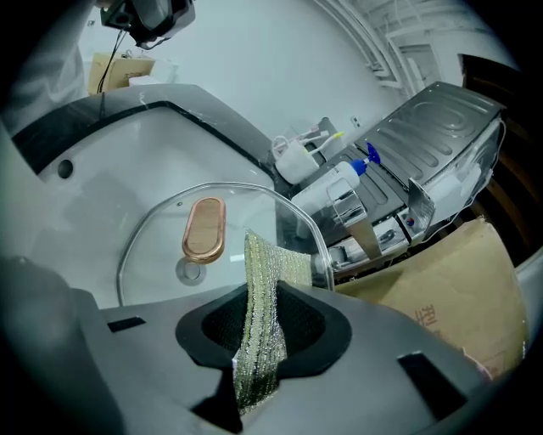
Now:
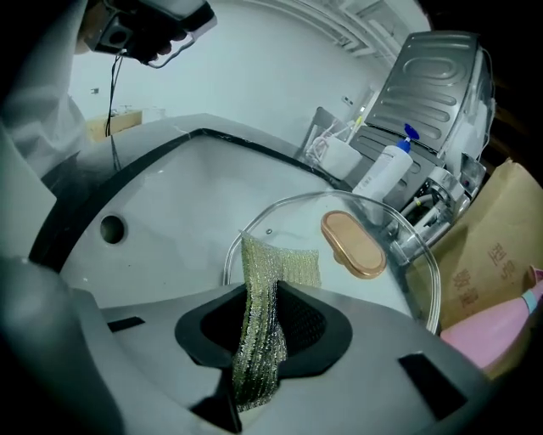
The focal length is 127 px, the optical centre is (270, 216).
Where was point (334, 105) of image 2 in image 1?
[341, 121]
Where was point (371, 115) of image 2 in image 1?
[362, 138]
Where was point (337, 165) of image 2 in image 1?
[289, 167]
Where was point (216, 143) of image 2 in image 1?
[177, 116]
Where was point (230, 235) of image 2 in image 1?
[158, 197]
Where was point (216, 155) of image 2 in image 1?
[173, 127]
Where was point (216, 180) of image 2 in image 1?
[165, 149]
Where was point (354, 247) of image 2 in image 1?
[200, 229]
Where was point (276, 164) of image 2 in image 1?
[224, 149]
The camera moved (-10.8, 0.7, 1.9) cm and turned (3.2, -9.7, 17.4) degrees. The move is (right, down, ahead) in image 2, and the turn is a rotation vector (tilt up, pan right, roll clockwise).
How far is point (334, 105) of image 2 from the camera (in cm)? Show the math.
Match in image 1: (341, 121)
Lens distortion: too large to triangulate
Estimated depth ≈ 149.1 cm
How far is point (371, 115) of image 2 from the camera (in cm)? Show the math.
Match in image 1: (362, 138)
Lens distortion: too large to triangulate
Estimated depth ≈ 49.8 cm
